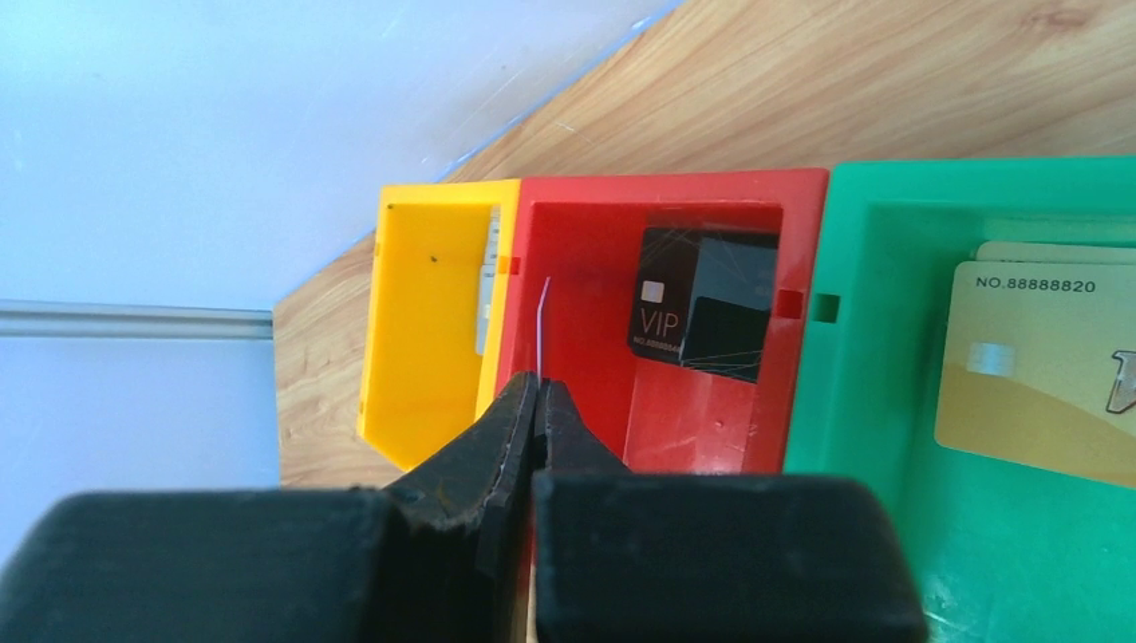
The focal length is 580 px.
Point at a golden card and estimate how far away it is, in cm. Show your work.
Position in the image: (1038, 369)
Edge pixels: (1034, 467), (1046, 245)
Span in the image = √((1046 − 1034)² + (467 − 245)²) = 222 px
Actual span ≈ 5.9 cm
Depth = focal length × actual span / span in the image = 580 × 5.9 / 222 = 15.4 cm
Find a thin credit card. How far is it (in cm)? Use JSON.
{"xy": [539, 351], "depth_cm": 23.2}
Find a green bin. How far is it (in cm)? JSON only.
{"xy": [871, 389], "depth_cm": 15.1}
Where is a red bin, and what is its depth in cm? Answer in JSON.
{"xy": [590, 288], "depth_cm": 24.5}
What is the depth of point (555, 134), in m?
0.330
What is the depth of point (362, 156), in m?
0.373
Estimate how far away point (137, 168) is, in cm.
34.9
